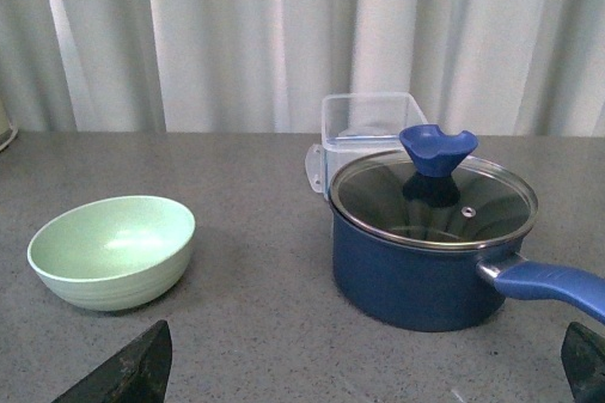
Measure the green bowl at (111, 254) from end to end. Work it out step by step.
True size ≈ 12.7 cm
Endpoints: (28, 253), (189, 253)
Size in pixels = 189 − 28 = 161 px
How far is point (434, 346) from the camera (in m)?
0.37
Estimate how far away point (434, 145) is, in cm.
37.8
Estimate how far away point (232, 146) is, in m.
0.74
